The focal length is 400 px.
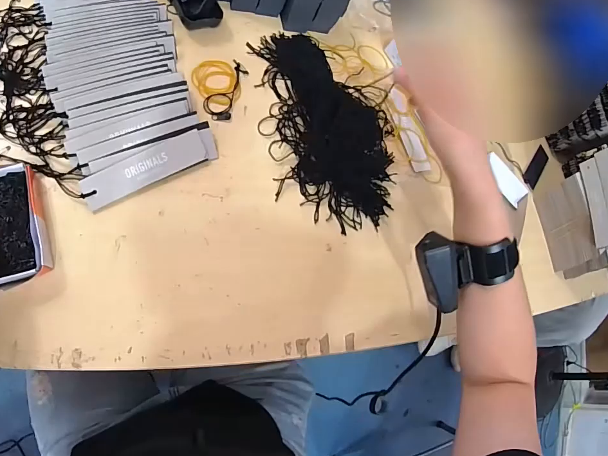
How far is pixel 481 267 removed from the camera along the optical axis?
1.054ft

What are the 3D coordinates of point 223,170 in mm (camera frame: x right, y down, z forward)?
(-79, -59, 390)

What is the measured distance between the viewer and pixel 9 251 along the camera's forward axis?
10.64 inches

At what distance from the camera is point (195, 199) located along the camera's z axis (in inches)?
14.57

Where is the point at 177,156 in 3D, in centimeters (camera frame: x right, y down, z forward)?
(-11.9, -7.0, 36.2)

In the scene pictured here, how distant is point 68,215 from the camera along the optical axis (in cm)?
31.7

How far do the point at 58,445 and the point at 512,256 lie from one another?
55.3cm

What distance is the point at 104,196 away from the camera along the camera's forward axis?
329mm

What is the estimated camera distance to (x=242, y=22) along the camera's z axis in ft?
1.478

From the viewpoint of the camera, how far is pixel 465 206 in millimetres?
315

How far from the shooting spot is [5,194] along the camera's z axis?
0.908 ft

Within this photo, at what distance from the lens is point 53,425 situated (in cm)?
38.3

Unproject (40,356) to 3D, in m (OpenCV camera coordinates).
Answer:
(-0.227, 0.115, 0.278)

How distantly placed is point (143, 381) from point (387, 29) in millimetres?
630
